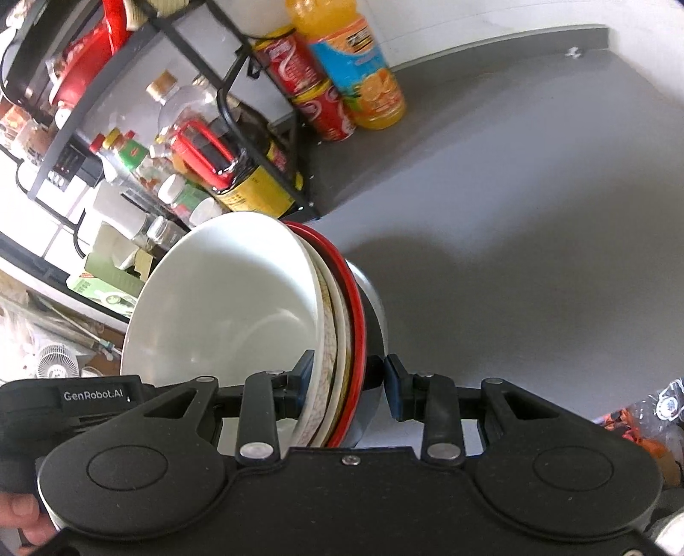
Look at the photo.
distance camera to the spot at 401,176 (centimeters):
36.2
range the spot at 190,100 to the spot at 102,303 (centimeters):
38.4
the spot at 102,303 distance from lens (centimeters):
42.4
the spot at 372,261 depth (centimeters):
32.9
the spot at 228,372 depth (from camera) (centimeters):
18.8
the spot at 401,176 / the spot at 345,291 distance (centimeters):
27.9
